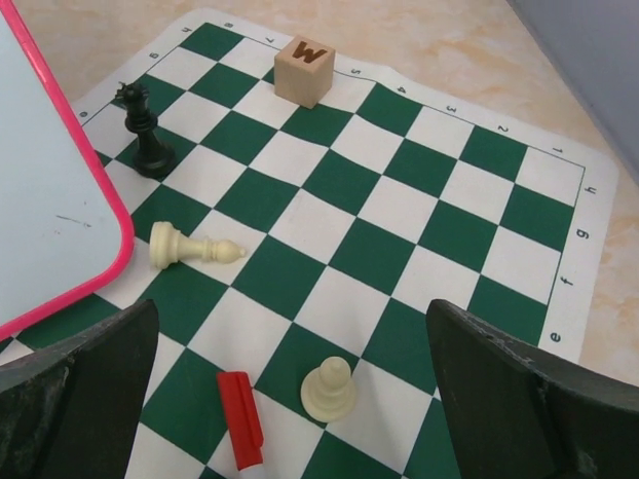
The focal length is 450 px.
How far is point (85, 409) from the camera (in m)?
0.096
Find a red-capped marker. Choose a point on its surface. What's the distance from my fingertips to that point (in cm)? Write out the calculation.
Where the fingertips would meet: pixel (294, 311), depth: about 14.9 cm
Red-capped marker: pixel (241, 416), depth: about 18.5 cm
Forward = object depth - fingertip depth = 18.5 - 14.9 = 3.6 cm
Right of the fingertips: about -2.3 cm
Down from the fingertips: about 4.9 cm
Straight-line distance = sqrt(forward^2 + right^2 + down^2) = sqrt(3.6^2 + (-2.3)^2 + 4.9^2) = 6.5 cm
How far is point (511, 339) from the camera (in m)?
0.106
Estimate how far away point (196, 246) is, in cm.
22.7
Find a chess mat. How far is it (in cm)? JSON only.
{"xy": [487, 154], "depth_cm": 28.6}
